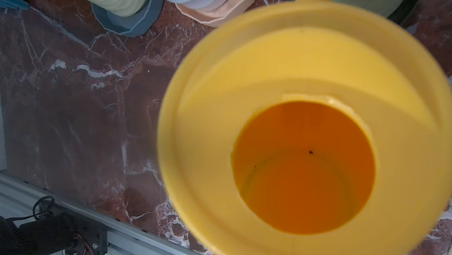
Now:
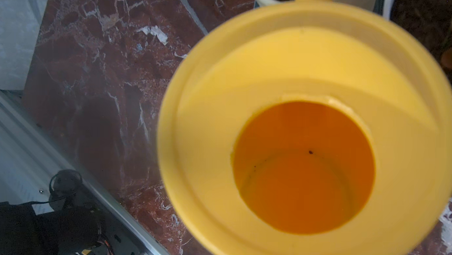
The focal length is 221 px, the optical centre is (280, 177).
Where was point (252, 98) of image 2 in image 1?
moved
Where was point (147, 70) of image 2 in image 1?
[63, 93]
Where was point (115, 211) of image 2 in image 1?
[81, 211]
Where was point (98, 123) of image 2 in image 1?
[51, 152]
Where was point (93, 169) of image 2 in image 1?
[60, 188]
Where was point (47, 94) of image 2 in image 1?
[19, 153]
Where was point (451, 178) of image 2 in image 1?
moved
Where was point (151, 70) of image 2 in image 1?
[64, 91]
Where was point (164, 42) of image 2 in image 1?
[64, 66]
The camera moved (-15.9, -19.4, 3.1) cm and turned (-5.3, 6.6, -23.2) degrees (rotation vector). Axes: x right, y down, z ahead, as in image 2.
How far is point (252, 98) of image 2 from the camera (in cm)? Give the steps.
Same point in image 1: it moved, so can't triangulate
Depth ≈ 7.1 cm
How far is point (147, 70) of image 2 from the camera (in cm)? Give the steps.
Same point in image 1: (63, 93)
Lens distortion: small, but non-square pixels can throw off triangulation
Depth ≈ 30.9 cm
